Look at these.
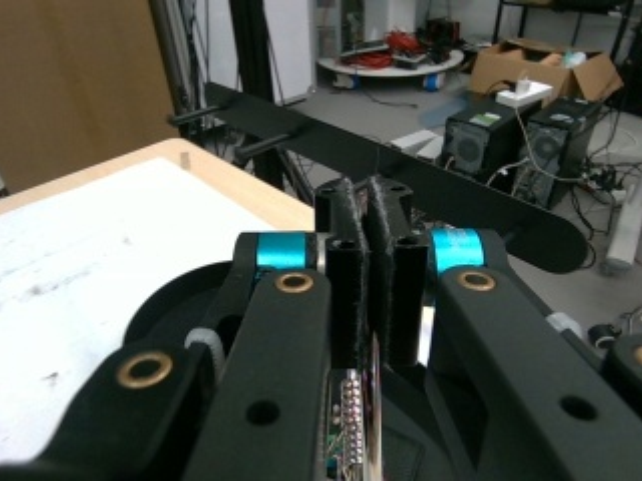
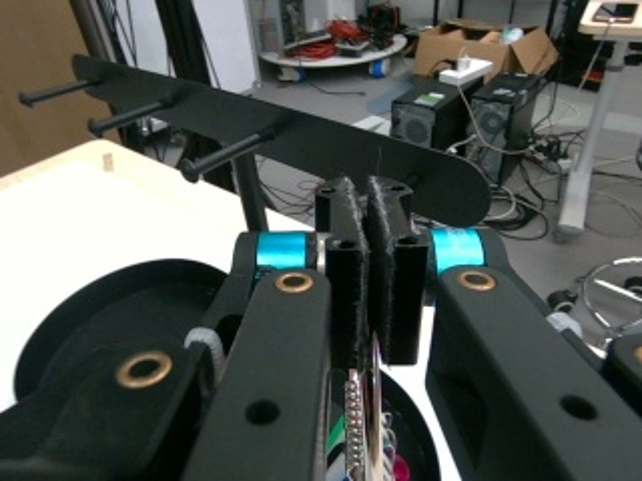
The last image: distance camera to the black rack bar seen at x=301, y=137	17 centimeters
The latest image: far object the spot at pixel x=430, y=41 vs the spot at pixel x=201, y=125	the spot at pixel x=430, y=41
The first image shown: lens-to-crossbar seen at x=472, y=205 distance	19 centimeters
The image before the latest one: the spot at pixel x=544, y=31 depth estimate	291 centimeters
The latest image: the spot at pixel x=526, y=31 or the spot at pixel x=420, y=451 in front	the spot at pixel x=420, y=451
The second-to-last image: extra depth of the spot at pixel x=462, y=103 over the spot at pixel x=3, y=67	105 centimeters
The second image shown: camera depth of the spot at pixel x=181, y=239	43 centimeters
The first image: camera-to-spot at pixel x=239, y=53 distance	133 centimeters
